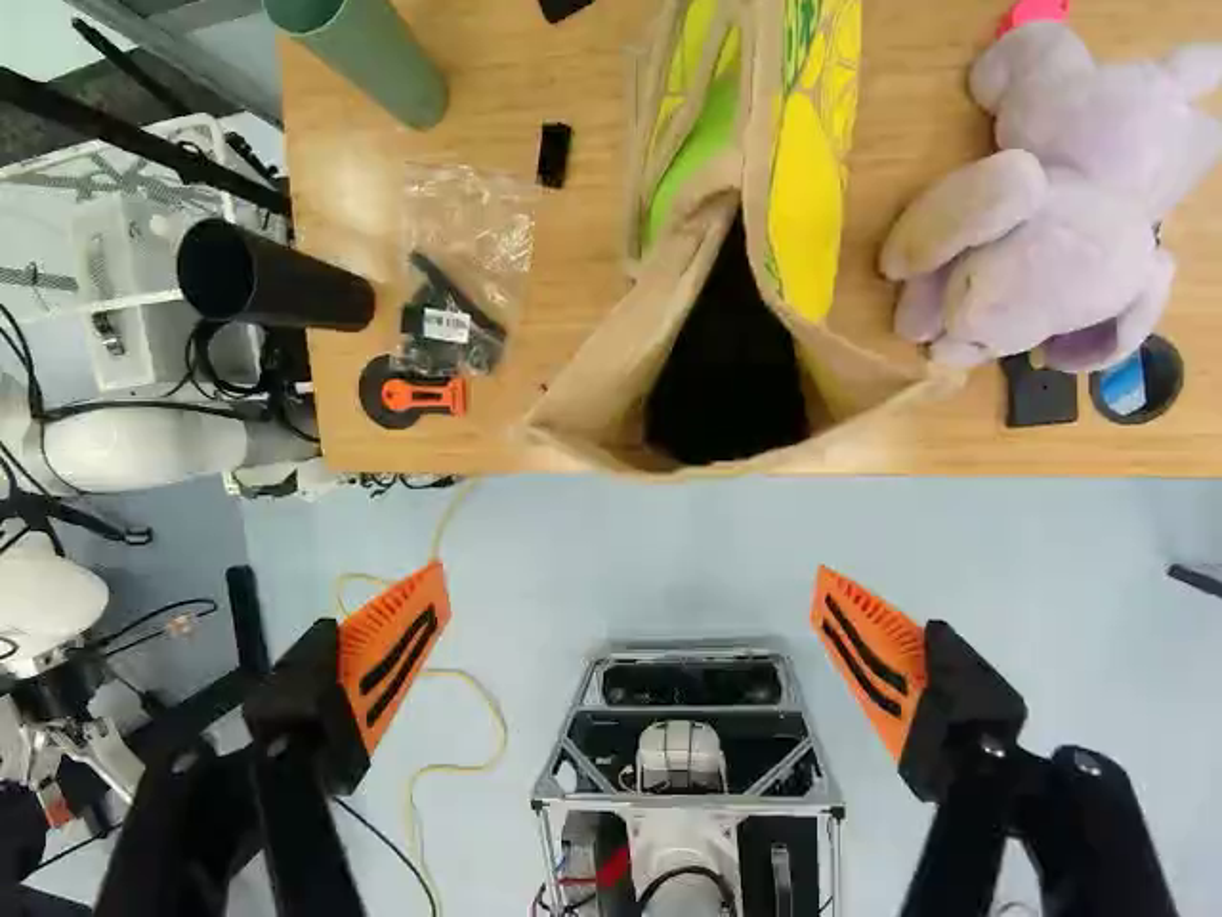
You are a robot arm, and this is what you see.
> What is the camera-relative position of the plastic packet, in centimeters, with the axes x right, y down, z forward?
-17.8, -28.7, 50.7
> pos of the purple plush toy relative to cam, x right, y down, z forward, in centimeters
27.3, -15.6, 30.4
